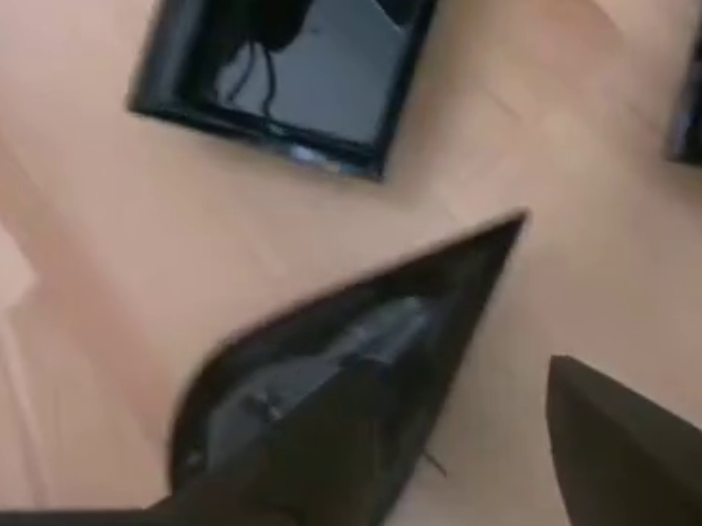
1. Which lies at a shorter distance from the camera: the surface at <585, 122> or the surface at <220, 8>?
surface at <585, 122>
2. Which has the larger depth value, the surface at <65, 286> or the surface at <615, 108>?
surface at <65, 286>
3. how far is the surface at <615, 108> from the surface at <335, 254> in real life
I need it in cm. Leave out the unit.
6.6
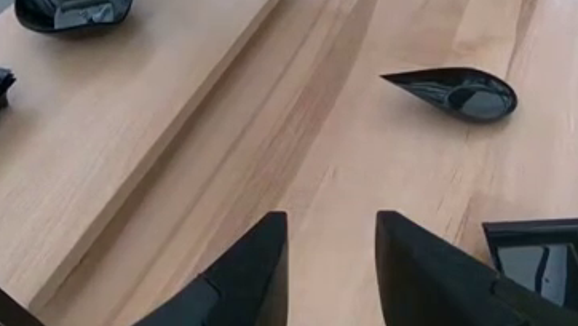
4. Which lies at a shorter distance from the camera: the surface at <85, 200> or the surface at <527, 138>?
surface at <85, 200>
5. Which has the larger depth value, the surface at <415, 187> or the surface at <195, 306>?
surface at <415, 187>
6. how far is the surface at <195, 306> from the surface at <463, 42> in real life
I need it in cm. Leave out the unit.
40.6
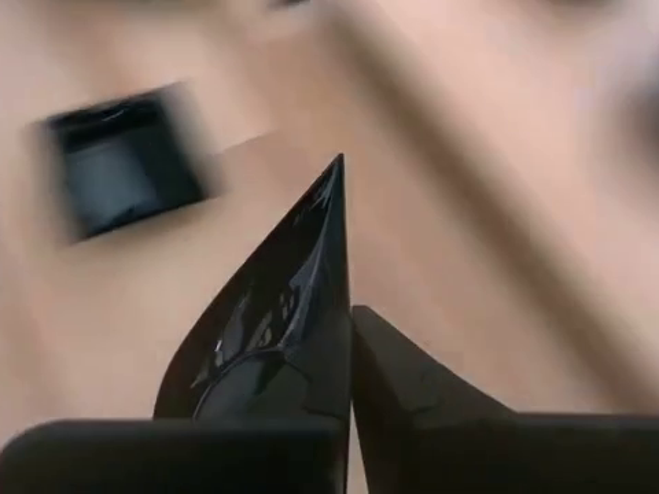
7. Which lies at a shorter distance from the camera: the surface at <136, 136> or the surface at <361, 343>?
surface at <361, 343>
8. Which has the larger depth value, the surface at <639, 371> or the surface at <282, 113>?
surface at <282, 113>
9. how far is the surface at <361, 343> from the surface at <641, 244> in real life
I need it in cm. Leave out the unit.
15.4
